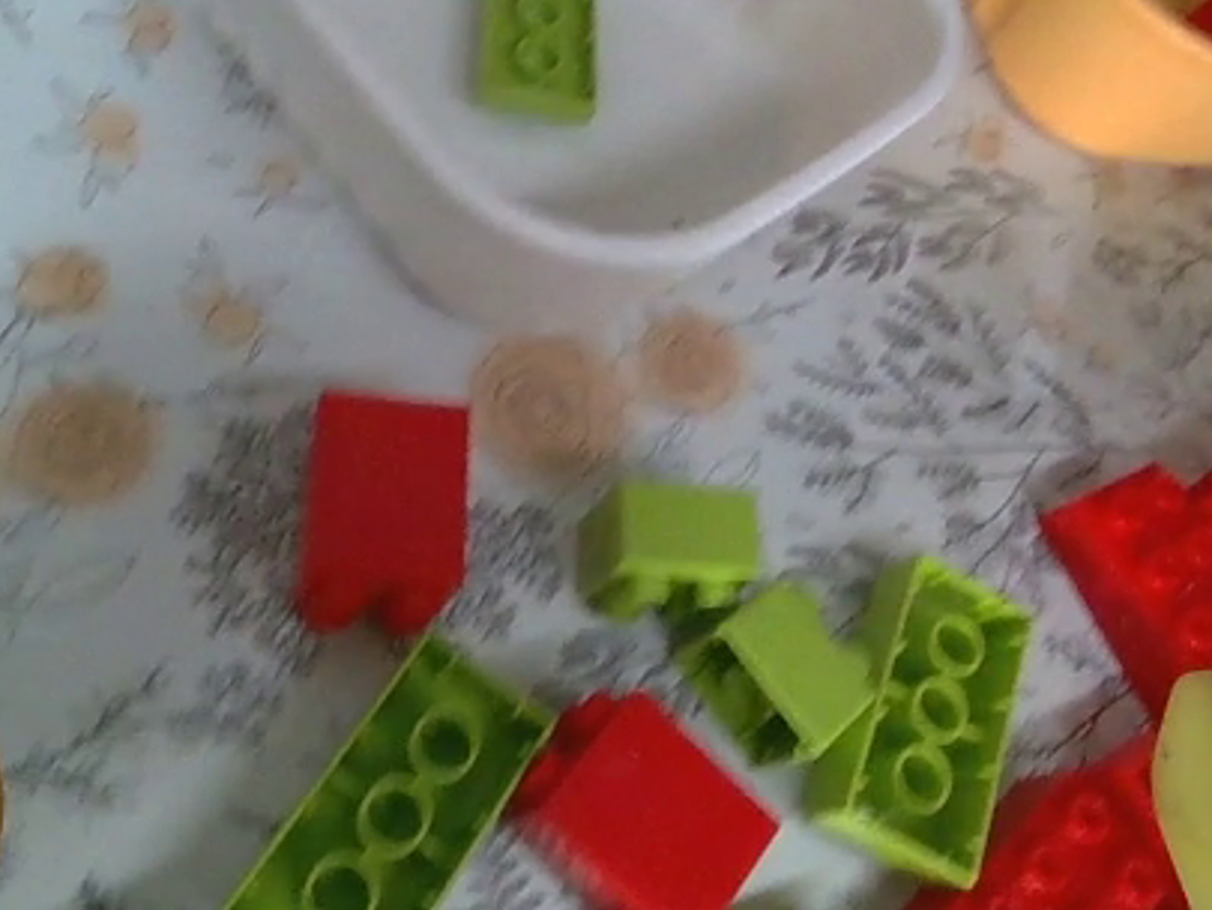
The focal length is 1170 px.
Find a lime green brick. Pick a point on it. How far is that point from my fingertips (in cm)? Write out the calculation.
Where the fingertips would meet: pixel (574, 745), depth: about 9.4 cm
Lime green brick: pixel (911, 779), depth: about 25.2 cm
Ahead = object depth - fingertip depth = 25.2 - 9.4 = 15.8 cm
Right of the fingertips: about 7.6 cm
Down from the fingertips: about 6.6 cm
Total distance = sqrt(ahead^2 + right^2 + down^2) = sqrt(15.8^2 + 7.6^2 + 6.6^2) = 18.7 cm
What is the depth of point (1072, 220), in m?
0.37
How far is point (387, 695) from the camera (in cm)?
22.4
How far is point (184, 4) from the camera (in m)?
0.31
